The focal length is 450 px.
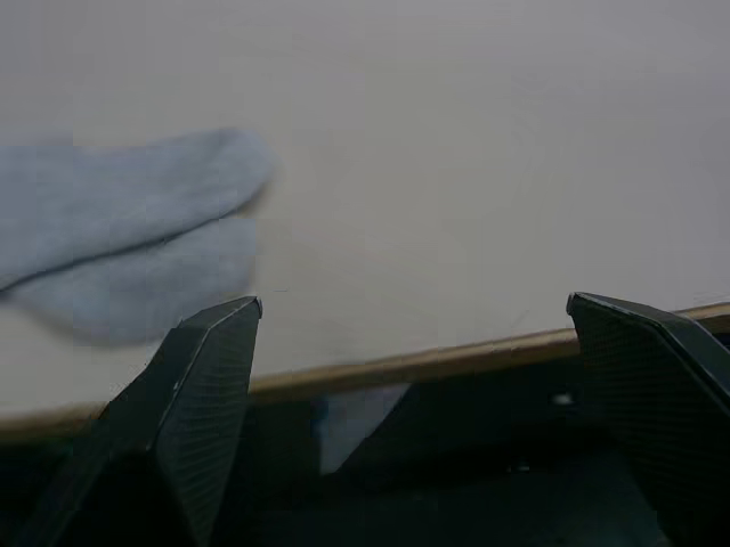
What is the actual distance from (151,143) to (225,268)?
93mm

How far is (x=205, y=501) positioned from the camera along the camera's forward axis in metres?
0.07

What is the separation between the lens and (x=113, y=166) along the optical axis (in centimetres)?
20.9

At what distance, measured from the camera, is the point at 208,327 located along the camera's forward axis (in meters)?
0.07

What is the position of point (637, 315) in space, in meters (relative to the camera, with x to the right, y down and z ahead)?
(0.047, 0.007, 0.076)

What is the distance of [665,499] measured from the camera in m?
0.07

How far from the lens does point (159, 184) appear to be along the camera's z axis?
19.8 centimetres

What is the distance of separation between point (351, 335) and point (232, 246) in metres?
0.06

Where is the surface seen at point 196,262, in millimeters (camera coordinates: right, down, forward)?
(-66, -4, 175)

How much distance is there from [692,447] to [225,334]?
0.07 metres

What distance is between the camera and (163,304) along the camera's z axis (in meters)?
0.17

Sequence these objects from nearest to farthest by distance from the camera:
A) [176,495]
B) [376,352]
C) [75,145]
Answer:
[176,495], [376,352], [75,145]

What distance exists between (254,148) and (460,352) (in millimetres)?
132

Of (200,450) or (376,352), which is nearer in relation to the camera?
(200,450)

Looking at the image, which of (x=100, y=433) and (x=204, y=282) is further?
(x=204, y=282)

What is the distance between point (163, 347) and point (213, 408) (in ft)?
0.04

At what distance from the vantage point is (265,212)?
0.20m

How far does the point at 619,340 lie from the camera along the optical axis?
81mm

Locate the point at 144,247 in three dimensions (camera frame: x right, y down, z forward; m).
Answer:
(-0.089, -0.010, 0.181)

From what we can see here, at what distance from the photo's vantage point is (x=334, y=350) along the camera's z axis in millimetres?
164

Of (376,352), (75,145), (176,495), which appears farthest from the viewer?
(75,145)

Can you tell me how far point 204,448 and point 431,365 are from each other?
111mm

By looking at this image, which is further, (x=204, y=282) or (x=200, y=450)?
(x=204, y=282)
